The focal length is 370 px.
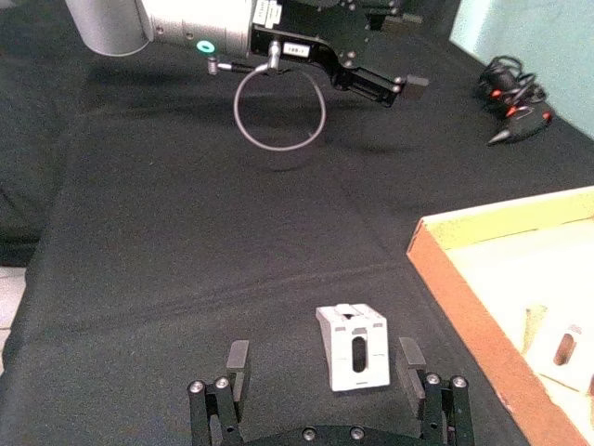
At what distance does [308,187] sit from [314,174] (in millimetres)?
20

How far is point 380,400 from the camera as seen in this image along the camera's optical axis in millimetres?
213

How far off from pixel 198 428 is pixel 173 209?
212 mm

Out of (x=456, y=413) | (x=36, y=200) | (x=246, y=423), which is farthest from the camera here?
(x=36, y=200)

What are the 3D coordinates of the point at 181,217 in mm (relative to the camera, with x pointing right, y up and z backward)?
(-93, 5, -298)

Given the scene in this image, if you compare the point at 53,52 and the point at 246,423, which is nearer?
the point at 246,423

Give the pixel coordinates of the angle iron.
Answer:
(353, 347)

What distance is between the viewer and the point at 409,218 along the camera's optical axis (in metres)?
0.321

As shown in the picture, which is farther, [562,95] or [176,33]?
[562,95]

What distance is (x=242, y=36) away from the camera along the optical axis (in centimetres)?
28.6

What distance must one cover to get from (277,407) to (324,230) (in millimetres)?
141

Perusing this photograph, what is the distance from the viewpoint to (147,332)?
0.749 feet

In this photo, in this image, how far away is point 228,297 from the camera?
251mm

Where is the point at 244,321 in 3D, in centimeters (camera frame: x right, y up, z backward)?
(-3.4, -6.4, -24.0)

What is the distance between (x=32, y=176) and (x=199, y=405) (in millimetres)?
1041

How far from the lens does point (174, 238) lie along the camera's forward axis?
0.926 feet

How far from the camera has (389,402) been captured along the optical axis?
21.2cm

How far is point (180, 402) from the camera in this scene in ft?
0.663
